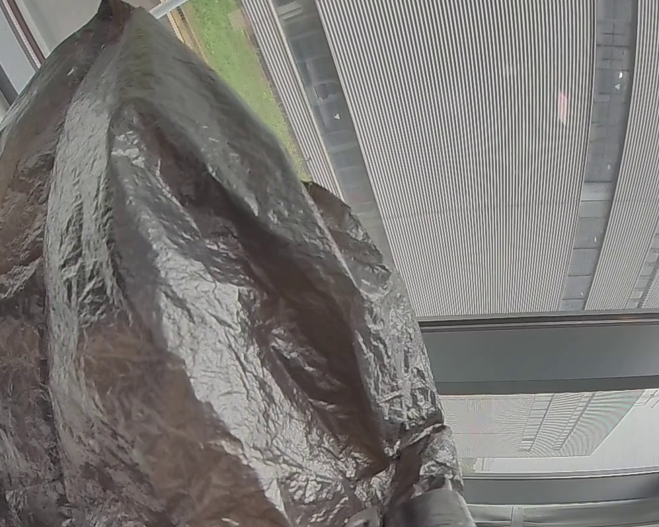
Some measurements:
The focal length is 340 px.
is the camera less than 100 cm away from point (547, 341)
Yes.

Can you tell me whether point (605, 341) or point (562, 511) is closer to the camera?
Point (605, 341).

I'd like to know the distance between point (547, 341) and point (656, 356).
26.6 cm.

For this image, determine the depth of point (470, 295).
75.3 cm.

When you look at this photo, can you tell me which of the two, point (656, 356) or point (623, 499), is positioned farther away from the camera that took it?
Point (623, 499).

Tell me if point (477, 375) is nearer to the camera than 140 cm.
Yes.

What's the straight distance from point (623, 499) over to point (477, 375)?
177.9 cm.

